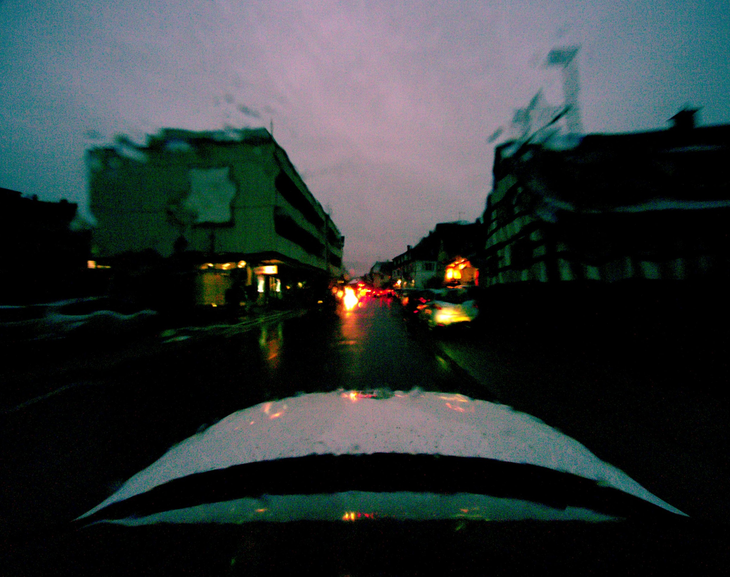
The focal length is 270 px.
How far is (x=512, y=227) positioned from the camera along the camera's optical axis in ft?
44.6

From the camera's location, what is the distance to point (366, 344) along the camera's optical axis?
744cm

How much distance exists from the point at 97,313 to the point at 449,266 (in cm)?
2965

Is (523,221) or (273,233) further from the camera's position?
(273,233)

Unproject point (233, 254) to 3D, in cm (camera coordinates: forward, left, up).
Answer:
(1816, 908, 212)

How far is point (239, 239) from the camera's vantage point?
1766 cm

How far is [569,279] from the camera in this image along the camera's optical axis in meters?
10.1

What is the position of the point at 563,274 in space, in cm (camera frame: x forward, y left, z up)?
(1015, -720, 44)

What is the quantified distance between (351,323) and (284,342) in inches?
180

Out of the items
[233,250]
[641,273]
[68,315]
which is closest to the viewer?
[68,315]

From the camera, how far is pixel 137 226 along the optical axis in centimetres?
1846

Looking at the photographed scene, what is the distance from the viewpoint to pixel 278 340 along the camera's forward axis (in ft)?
26.4

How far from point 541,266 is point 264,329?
1211 cm

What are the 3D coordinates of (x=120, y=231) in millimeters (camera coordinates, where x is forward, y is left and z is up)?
(18501, 16941, 3711)

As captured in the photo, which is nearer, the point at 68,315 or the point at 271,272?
the point at 68,315

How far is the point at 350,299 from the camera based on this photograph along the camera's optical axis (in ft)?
206

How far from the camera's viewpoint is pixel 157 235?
18.4 meters

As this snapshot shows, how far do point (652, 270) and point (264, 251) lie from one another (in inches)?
748

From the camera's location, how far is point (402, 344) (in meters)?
7.49

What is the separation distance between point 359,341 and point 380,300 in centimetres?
3823

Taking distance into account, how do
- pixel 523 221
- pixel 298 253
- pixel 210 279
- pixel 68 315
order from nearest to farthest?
1. pixel 68 315
2. pixel 523 221
3. pixel 210 279
4. pixel 298 253

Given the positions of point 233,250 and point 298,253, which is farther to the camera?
point 298,253

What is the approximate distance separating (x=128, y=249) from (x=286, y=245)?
10.3 metres
